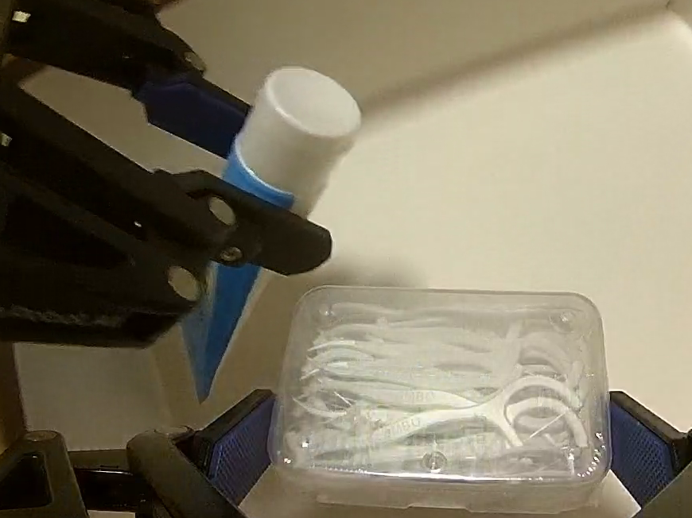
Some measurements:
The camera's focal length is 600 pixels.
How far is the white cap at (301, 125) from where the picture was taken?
About 5.6 in from the camera.

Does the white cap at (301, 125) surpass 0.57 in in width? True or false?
true

